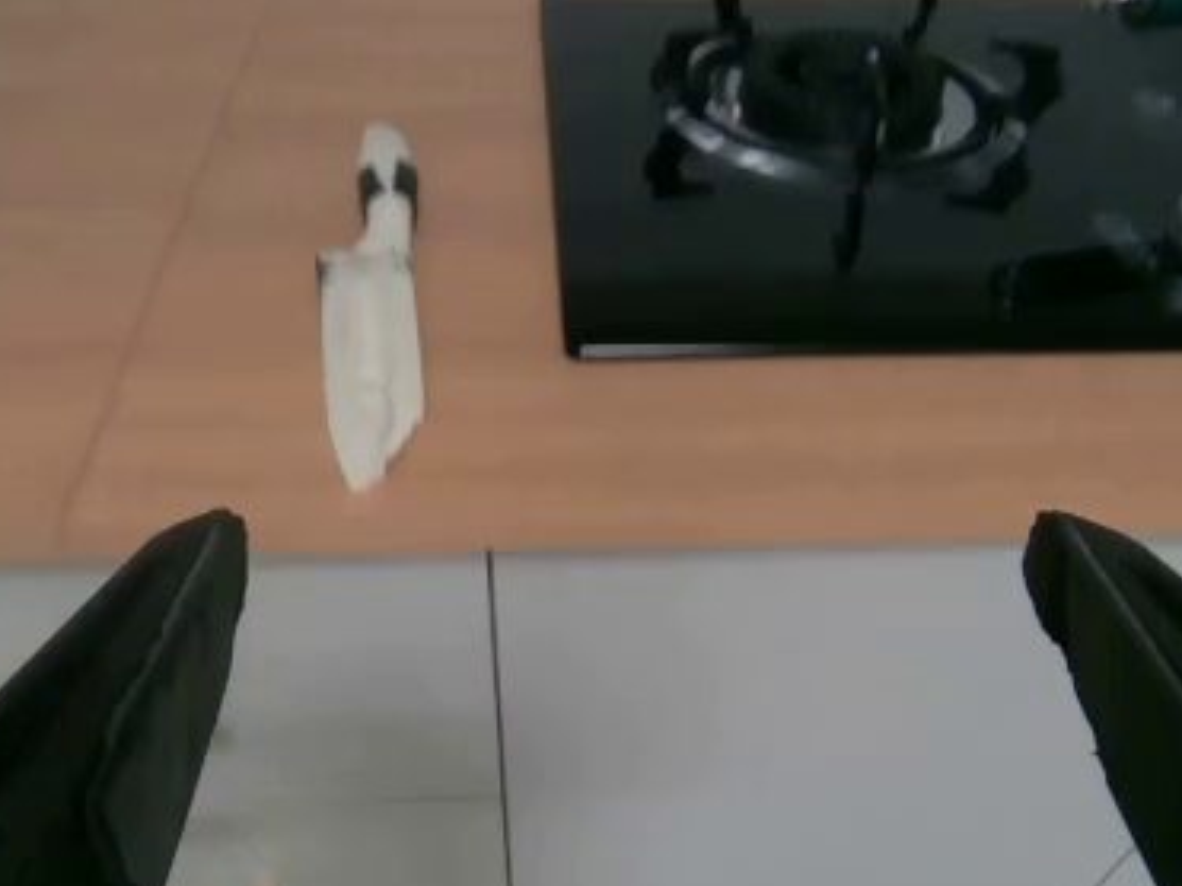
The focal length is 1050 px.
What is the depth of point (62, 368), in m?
0.448
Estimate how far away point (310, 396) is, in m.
0.442
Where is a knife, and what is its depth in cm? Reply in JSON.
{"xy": [380, 313], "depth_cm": 46.0}
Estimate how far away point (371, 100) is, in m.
0.625
